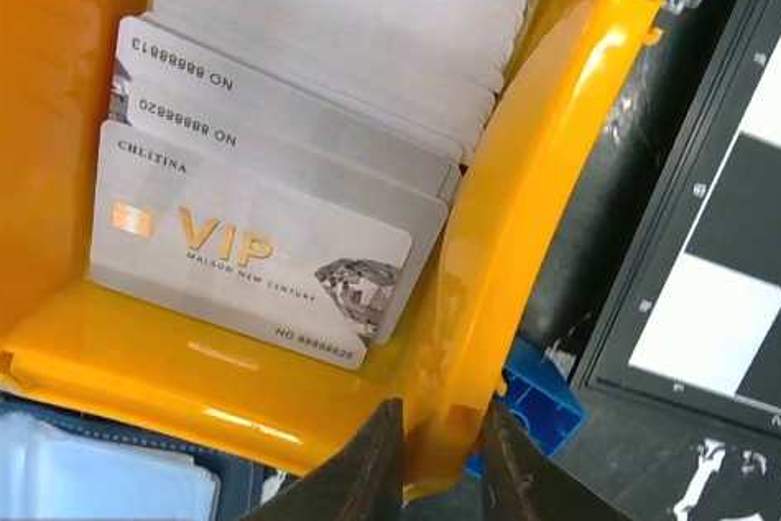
Of the pair the yellow bin and the card at (254, 257), the one farther out is the card.
Physically, the card at (254, 257) is about 0.08m in length.
Measured point to point, the yellow bin at (23, 4) and the card at (254, 257) are 0.08m apart.
